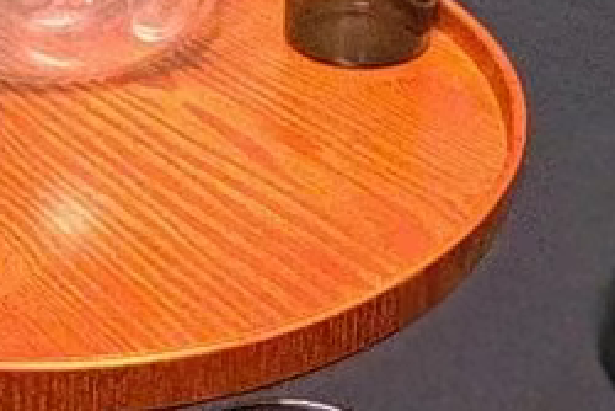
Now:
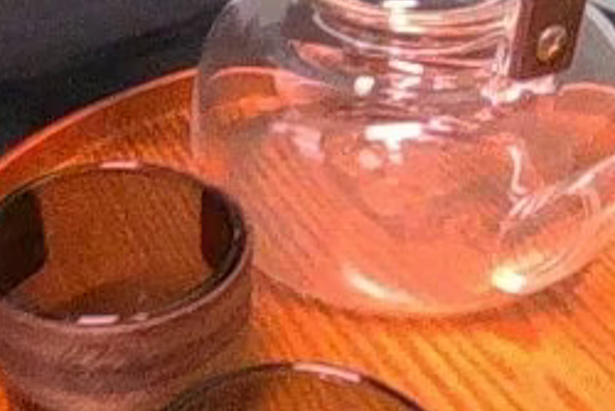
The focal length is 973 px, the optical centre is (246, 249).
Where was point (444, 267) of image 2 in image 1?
[93, 31]
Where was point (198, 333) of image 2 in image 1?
out of view
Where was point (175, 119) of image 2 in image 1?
out of view
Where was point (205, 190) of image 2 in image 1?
out of view
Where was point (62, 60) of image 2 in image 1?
out of view
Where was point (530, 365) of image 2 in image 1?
[170, 98]
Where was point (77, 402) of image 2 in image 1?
out of view
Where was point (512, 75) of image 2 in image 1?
out of view
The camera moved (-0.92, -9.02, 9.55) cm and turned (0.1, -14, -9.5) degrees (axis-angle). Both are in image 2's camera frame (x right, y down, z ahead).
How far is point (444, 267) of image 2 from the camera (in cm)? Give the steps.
Match in image 1: (93, 31)
Lens distortion: small
With the camera's turn undone = (93, 31) rotated by (-0.1, 14, 9.5) degrees = (369, 31)
Parallax in y = 31 − 267 = -236 px
Pixels from centre = 31 − 249 = -218 px
Depth = (focal length × move down − pixels from centre × move ahead) ÷ parallax = (973 × (-9.02) − (-218) × 9.55) ÷ (-236) = (-8776.46 − (-2081.9)) ÷ (-236) = -6694.56 ÷ (-236) = 28.4 cm
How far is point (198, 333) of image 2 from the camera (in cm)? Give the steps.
Match in image 1: out of view, so can't triangulate
Estimated depth ≈ 22.8 cm
